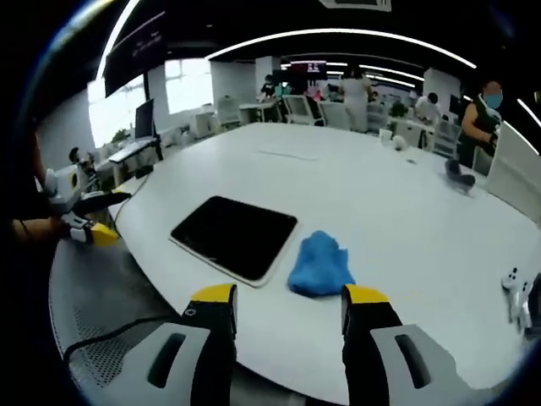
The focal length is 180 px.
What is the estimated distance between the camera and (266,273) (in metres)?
0.24

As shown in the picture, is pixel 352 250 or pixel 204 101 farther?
pixel 204 101

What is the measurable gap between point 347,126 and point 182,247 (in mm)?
1896

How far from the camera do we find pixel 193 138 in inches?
163.42

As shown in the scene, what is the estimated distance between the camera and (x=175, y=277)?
23.5cm

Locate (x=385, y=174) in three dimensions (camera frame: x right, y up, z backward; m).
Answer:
(0.333, 0.108, -0.502)

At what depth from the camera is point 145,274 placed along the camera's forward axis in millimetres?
230

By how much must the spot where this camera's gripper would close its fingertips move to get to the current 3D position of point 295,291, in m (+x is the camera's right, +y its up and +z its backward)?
(0.006, -0.057, -0.095)

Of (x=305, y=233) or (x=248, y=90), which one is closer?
(x=305, y=233)

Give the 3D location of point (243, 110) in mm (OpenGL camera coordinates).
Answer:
(-851, 2148, -3446)

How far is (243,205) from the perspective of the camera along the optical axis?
375mm

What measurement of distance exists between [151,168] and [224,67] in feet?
20.31

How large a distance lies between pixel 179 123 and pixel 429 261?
569.0 cm

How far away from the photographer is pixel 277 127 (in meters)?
1.10

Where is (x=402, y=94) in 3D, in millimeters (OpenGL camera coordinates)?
(3511, 3327, -3537)

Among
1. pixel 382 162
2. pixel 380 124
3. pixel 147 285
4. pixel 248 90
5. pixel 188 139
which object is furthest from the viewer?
pixel 248 90

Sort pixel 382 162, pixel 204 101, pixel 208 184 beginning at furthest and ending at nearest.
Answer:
1. pixel 204 101
2. pixel 382 162
3. pixel 208 184

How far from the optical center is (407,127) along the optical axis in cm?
204.8

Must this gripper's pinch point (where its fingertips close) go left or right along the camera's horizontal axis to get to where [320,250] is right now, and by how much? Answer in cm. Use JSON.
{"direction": "right", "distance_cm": 4.3}

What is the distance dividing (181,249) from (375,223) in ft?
1.23

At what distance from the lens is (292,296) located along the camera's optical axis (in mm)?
216

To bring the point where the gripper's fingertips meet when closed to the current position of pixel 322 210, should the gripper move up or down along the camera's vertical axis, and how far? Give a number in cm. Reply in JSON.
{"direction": "up", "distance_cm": 5.1}

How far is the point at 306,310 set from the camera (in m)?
0.20

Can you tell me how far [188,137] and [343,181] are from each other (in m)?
4.78

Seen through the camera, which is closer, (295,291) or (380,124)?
(295,291)

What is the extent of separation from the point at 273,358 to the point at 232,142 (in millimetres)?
887

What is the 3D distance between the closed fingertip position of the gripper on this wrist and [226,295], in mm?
60
